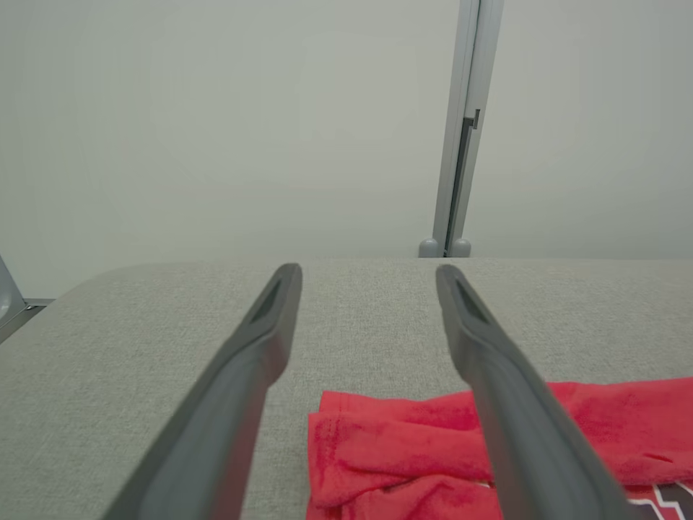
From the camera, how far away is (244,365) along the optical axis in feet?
0.232

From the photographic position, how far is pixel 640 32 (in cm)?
52.2

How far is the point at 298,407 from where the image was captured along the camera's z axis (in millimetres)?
253

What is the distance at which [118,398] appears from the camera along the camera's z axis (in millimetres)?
272

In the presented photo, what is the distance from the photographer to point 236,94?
64.8 cm

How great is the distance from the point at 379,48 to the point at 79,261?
832 mm

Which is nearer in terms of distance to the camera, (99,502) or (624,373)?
(99,502)

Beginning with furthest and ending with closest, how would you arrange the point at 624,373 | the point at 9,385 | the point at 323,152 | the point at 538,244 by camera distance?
the point at 538,244
the point at 323,152
the point at 9,385
the point at 624,373

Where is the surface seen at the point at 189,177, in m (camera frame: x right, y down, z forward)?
(-0.317, -0.169, 0.741)

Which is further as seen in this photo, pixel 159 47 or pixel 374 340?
pixel 159 47

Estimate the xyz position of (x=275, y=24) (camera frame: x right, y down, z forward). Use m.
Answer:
(-0.118, -0.392, 0.582)

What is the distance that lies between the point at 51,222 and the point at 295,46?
0.681 m

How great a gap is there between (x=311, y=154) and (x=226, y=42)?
0.760 feet

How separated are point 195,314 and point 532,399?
34.6cm

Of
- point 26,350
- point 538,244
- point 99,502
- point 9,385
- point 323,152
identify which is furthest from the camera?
point 538,244

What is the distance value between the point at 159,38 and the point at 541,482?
0.778 metres

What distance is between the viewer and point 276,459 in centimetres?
22.2

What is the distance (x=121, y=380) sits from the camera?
286 mm

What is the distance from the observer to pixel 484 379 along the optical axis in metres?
0.072

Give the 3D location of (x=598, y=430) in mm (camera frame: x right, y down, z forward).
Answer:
(159, 108, 209)

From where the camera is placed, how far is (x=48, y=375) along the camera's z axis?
11.84 inches

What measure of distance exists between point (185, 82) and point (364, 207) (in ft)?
1.308

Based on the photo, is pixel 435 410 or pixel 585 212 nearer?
pixel 435 410
